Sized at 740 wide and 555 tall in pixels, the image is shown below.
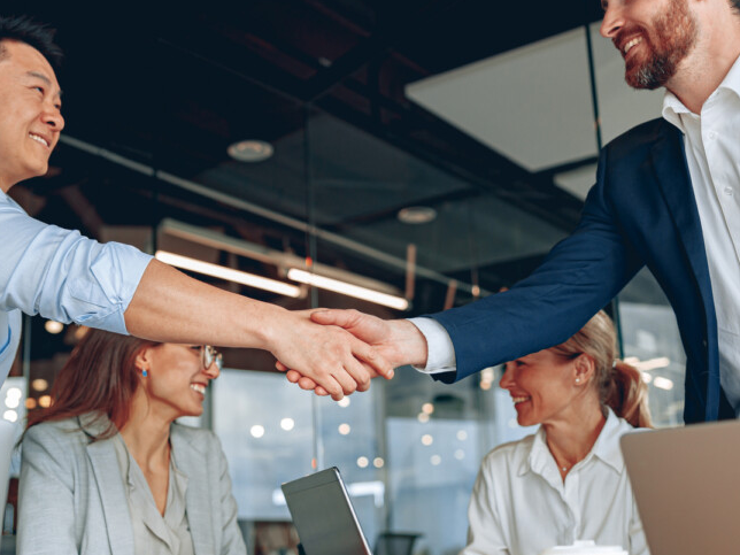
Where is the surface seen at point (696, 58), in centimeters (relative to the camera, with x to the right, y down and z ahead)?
(63, -43, 189)

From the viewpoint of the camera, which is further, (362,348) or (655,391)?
(655,391)

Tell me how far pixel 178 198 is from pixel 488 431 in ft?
7.69

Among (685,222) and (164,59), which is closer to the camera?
(685,222)

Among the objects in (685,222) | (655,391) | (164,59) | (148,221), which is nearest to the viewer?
(685,222)

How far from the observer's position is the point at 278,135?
546 cm

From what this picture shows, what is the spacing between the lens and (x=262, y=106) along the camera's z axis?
5.32m

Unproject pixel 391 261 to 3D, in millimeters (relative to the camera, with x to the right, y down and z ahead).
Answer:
(125, -99, 5789)

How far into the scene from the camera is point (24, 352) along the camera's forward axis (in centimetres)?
604

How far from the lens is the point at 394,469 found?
18.9ft

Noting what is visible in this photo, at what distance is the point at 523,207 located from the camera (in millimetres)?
5001

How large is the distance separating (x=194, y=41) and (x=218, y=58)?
19 cm

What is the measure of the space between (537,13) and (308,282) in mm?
2171

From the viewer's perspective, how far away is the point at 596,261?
203 centimetres

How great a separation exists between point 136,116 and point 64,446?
3.48 m

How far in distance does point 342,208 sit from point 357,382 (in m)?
3.64

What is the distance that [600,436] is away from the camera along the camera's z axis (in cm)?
245

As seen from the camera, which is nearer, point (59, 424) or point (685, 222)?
point (685, 222)

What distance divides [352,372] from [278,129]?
362 centimetres

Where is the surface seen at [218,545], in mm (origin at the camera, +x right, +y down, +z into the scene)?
(-390, 689, 2380)

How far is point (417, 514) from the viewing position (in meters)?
5.73

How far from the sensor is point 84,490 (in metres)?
2.09

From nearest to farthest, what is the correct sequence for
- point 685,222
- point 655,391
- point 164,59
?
1. point 685,222
2. point 655,391
3. point 164,59
